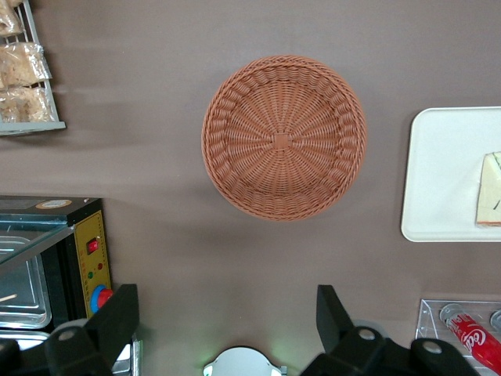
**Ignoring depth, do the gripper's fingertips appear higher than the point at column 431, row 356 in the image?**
Yes

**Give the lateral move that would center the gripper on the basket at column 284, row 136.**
7.5 centimeters to the right

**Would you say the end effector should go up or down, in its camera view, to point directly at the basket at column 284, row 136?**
Up

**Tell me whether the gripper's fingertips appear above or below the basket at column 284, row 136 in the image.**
Below

